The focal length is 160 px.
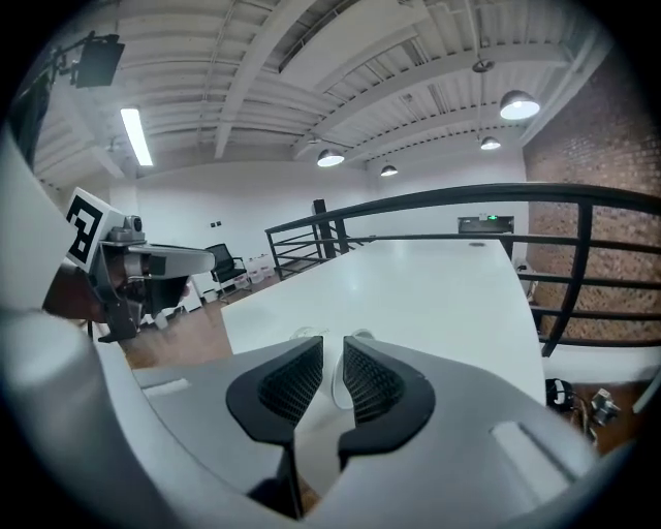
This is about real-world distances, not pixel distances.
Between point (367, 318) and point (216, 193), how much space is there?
3786 millimetres

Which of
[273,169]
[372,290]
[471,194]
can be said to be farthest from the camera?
[273,169]

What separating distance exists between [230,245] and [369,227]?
4316 mm

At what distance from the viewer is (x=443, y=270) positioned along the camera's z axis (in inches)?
13.74

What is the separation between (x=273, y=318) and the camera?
311mm

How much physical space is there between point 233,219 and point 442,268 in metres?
3.707

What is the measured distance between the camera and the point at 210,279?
274.3 centimetres

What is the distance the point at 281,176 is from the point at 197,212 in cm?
215.4

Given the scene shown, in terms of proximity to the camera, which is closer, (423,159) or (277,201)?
(277,201)

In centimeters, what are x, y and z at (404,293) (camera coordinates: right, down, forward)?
(14.8, 6.8, 30.0)

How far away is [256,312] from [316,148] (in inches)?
196.24

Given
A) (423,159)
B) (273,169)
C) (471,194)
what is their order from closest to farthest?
(471,194)
(273,169)
(423,159)

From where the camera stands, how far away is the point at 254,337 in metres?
0.259

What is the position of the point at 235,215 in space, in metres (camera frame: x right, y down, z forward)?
(-2.111, -0.993, 3.026)

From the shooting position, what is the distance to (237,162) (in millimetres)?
2837

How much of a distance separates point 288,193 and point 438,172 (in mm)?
4750

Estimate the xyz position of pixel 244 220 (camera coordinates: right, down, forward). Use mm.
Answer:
(-1973, -900, 3161)

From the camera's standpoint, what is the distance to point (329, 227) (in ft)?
9.551

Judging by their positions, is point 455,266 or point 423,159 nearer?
point 455,266

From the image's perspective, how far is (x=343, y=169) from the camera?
4985 millimetres

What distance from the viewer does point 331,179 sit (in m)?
4.655

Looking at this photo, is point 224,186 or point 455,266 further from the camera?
point 224,186

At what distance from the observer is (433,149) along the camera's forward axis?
3918mm
